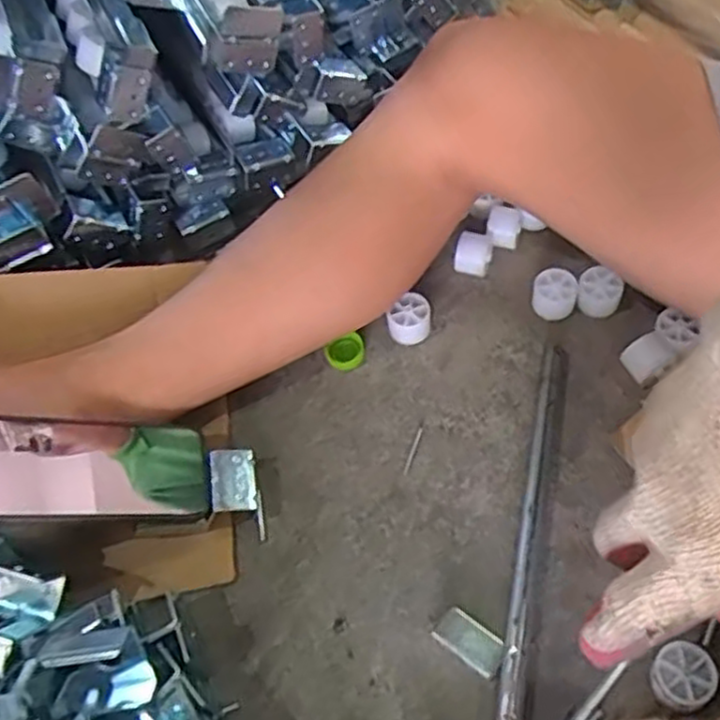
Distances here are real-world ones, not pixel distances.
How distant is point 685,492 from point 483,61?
1.197 feet

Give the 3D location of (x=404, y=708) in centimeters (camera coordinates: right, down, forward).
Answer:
(2.8, 21.4, 46.7)

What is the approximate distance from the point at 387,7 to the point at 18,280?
0.370 m

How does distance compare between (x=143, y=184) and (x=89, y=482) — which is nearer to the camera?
(x=89, y=482)

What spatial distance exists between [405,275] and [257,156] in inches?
6.63

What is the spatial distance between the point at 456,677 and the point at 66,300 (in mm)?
392

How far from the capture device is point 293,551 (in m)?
0.527

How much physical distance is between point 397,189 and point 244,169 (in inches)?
5.87

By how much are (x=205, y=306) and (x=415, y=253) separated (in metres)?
0.160

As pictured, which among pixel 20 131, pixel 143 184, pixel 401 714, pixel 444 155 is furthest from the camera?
pixel 143 184

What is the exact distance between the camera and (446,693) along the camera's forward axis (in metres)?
0.469

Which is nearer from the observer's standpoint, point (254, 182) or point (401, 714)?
point (401, 714)

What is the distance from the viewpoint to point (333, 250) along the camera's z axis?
539mm

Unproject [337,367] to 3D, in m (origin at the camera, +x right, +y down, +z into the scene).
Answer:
(-0.017, 0.006, 0.592)

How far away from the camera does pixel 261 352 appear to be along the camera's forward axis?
1.825 ft

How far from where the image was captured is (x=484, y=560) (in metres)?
0.505

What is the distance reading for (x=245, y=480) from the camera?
1.736 feet

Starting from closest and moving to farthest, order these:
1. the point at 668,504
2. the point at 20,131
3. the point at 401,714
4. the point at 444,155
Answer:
the point at 668,504 → the point at 401,714 → the point at 444,155 → the point at 20,131

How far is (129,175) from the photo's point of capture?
61.7cm

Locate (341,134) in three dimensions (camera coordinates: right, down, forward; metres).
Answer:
(-0.016, -0.204, 0.658)

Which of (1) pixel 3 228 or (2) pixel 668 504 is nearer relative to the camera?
(2) pixel 668 504

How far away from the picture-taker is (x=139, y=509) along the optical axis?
0.492 m

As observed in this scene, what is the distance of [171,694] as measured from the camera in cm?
44.4
